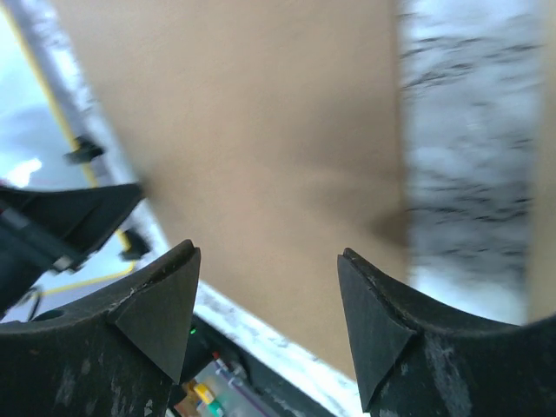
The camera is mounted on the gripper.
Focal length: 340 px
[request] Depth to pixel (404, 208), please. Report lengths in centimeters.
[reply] 13.7
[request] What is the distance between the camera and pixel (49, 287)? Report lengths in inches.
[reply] 18.4
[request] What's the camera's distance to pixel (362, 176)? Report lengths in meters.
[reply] 0.144
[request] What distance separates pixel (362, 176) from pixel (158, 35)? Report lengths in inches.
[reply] 5.7
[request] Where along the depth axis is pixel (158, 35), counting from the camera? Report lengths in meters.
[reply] 0.193
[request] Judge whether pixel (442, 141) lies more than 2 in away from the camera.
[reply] yes
